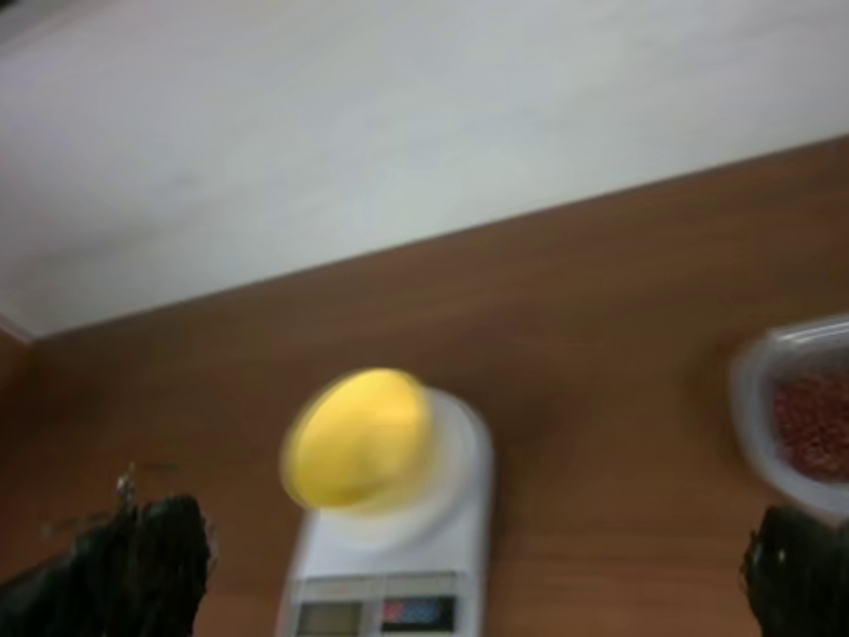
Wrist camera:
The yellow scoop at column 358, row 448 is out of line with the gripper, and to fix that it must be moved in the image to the right.
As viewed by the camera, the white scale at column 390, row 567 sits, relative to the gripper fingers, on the left.
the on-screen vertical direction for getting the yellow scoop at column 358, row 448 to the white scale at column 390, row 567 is down
